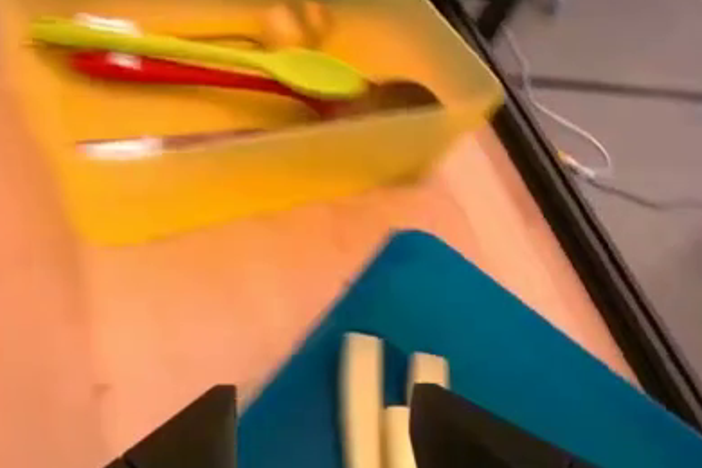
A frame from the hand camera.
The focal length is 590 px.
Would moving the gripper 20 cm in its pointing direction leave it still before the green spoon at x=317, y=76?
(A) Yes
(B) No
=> A
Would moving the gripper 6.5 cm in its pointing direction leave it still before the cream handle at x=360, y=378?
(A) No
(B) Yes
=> B
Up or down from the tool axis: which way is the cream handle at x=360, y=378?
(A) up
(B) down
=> B
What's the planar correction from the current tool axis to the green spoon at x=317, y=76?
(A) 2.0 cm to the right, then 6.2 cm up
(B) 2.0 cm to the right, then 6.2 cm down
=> A
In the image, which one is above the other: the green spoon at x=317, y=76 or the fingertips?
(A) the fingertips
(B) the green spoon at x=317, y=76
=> B
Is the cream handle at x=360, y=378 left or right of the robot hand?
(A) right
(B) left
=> A
